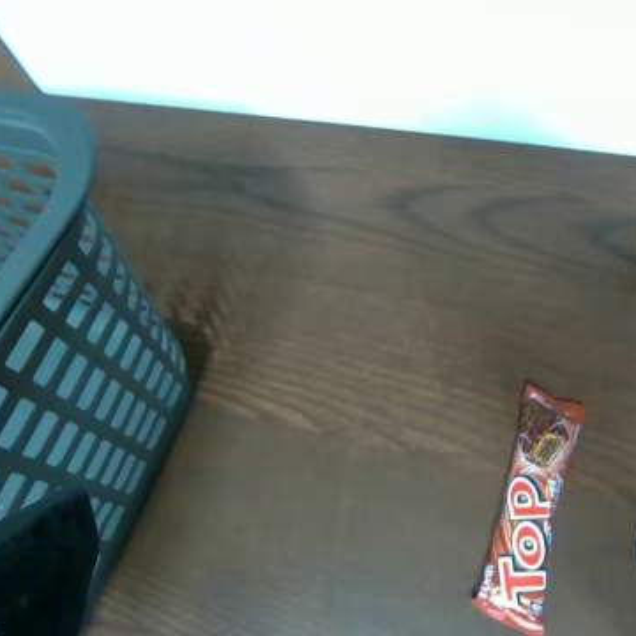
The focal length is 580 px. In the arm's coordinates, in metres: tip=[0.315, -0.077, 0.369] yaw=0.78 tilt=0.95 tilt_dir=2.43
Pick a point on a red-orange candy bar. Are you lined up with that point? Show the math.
Red-orange candy bar: at (513, 576)
Going straight down, the gripper lands at: (408, 601)
Offset right in the image ≈ 0.076 m
Offset up in the image ≈ 0.016 m
Image right, in the arm's axes = (cos(yaw), sin(yaw)) = (cos(0.78), sin(0.78)) = (0.711, 0.703)
Image up, in the arm's axes = (-sin(yaw), cos(yaw)) = (-0.703, 0.711)
Move = offset right × image right + offset up × image up = 0.076 × (0.711, 0.703) + 0.016 × (-0.703, 0.711) = (0.043, 0.065) m
New position = tip + move = (0.315, -0.077) + (0.043, 0.065) = (0.358, -0.012) m
Distance to move = √(0.043² + 0.065²) = 0.078 m
Lined up (within 0.02 m)? 0.078 ≥ 0.02, so no
